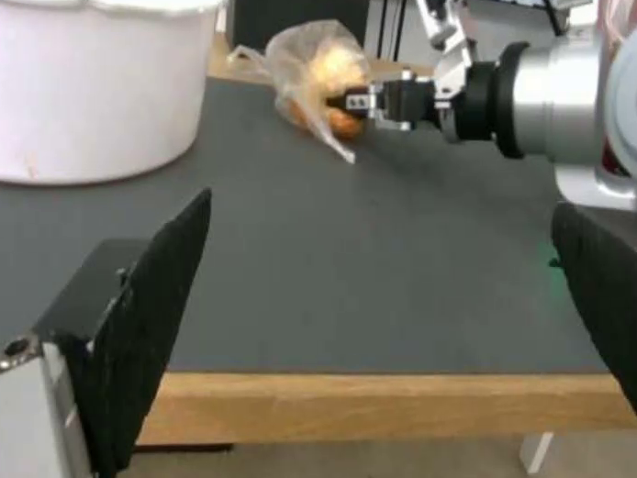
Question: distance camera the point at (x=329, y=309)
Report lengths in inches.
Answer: 9.3in.

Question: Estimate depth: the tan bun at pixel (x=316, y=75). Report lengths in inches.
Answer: 16.1in.

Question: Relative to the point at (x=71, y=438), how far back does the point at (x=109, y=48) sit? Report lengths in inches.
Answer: 7.0in.

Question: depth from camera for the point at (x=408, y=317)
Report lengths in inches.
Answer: 9.5in.

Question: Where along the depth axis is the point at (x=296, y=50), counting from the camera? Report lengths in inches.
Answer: 16.3in.

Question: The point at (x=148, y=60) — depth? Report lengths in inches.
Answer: 10.7in.

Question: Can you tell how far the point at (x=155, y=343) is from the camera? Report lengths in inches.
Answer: 4.0in.

